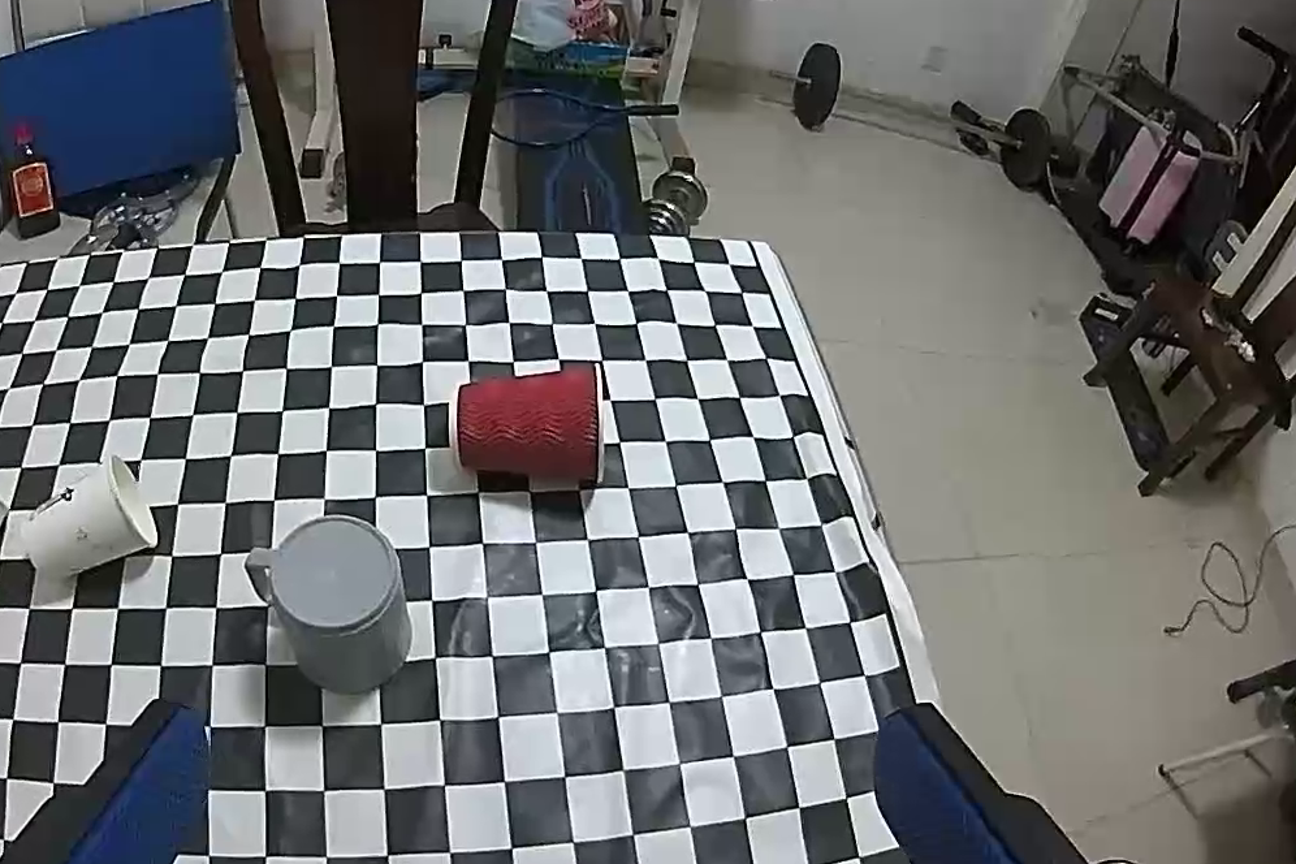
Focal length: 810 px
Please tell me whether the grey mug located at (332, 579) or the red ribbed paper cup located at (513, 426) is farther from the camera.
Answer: The red ribbed paper cup.
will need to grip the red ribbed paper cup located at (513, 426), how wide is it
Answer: 73 millimeters.
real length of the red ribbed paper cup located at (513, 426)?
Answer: 105 millimeters.
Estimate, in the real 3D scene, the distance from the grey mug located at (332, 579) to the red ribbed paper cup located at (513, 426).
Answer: 180 millimeters.
